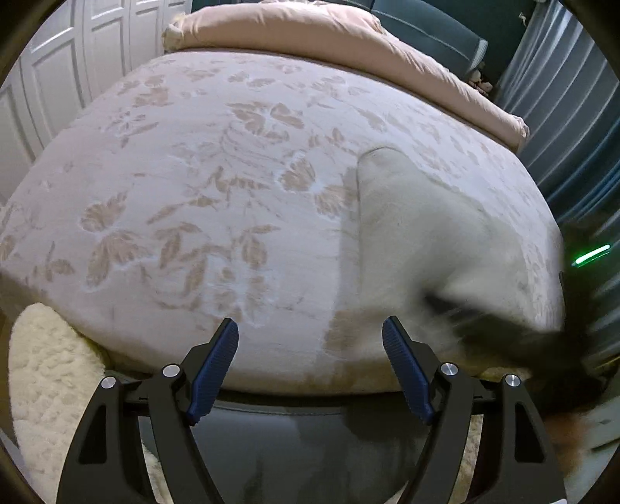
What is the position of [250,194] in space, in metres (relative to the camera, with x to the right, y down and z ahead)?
(-0.066, -0.072, 0.255)

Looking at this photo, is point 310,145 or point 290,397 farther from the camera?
point 310,145

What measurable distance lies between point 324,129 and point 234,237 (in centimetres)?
25.8

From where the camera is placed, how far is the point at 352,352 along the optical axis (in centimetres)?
20.2

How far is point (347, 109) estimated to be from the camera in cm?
42.6

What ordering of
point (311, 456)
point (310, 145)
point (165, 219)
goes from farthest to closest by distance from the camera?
point (310, 145)
point (165, 219)
point (311, 456)

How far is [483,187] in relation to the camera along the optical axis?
434 millimetres

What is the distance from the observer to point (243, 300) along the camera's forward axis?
0.199 m

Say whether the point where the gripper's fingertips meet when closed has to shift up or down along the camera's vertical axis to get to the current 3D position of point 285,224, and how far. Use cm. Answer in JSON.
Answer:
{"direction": "up", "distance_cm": 7.1}

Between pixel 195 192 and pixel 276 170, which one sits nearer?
pixel 195 192

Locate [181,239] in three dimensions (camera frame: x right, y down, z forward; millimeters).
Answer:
(-124, -19, 208)

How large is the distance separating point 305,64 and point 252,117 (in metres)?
0.427

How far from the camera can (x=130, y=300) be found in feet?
0.558

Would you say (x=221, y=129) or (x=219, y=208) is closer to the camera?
(x=219, y=208)

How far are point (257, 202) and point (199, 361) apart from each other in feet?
0.657

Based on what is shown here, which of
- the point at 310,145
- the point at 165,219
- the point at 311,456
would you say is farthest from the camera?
the point at 310,145

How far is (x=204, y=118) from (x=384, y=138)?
0.322 meters

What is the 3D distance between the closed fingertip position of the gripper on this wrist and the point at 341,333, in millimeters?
87

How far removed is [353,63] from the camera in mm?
614

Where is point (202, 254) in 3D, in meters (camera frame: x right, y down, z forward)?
(-0.100, -0.004, 0.207)

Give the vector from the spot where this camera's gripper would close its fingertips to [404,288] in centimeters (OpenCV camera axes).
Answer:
(7.5, -1.1, 4.8)

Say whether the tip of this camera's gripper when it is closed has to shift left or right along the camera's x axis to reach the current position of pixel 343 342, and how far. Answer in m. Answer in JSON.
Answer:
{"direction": "right", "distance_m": 0.030}

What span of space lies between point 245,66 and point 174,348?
2.170ft

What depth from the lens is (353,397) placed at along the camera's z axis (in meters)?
0.200

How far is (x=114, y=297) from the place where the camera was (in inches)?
6.51

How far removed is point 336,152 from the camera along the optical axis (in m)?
0.332

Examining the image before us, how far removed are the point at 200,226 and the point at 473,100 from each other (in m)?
1.088
